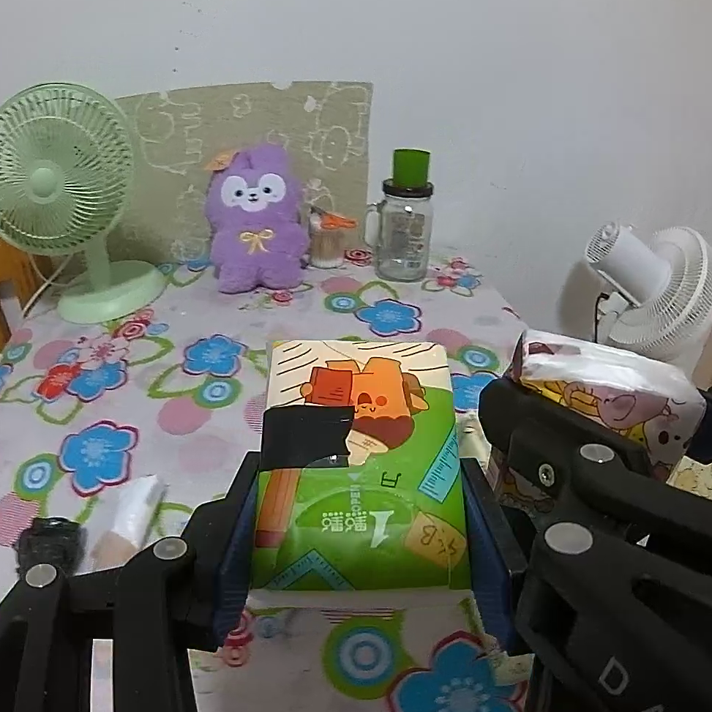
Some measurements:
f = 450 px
(1) True or false: from the camera, it is false that the green fan is right of the purple plush toy?
A) true
B) false
Solution: A)
(2) If they were matching objects, which would take up more pixels in this wrist-camera shot, the purple plush toy or the green fan?
A) the purple plush toy
B) the green fan
Solution: B)
(3) Looking from the camera, should the label 'the purple plush toy is on the right of the green fan' be rejected?
A) no
B) yes
Solution: A)
(4) Which direction should the green fan be pushed, toward the camera or away from the camera, so it ends up the same distance from the lens as the purple plush toy?
A) away from the camera
B) toward the camera
Solution: A)
